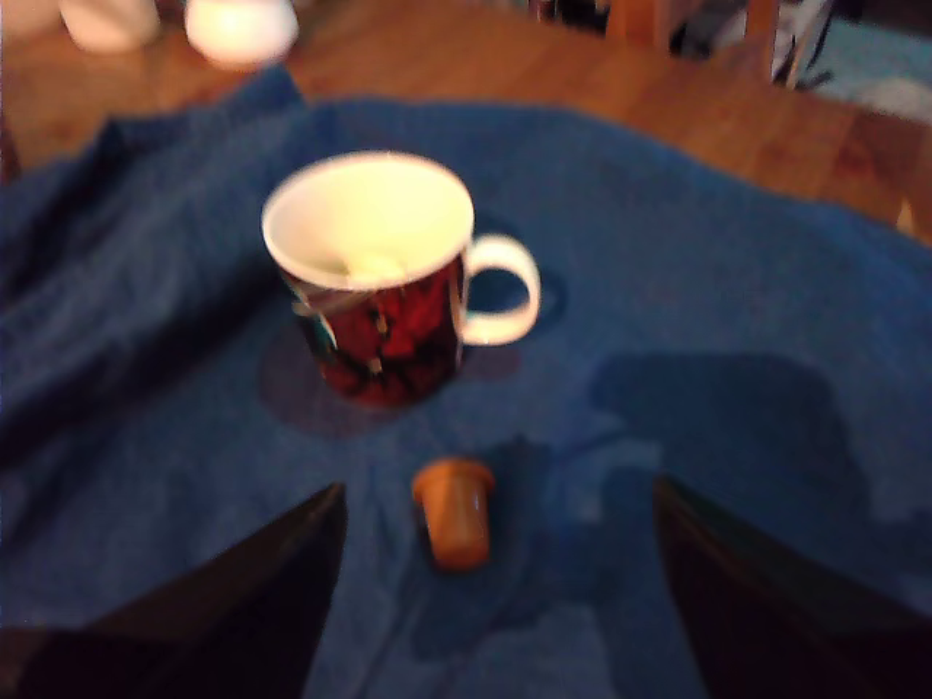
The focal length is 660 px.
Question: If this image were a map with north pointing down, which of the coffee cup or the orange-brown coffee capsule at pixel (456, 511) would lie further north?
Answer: the orange-brown coffee capsule

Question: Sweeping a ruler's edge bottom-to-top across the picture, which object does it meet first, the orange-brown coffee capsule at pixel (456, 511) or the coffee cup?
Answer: the orange-brown coffee capsule

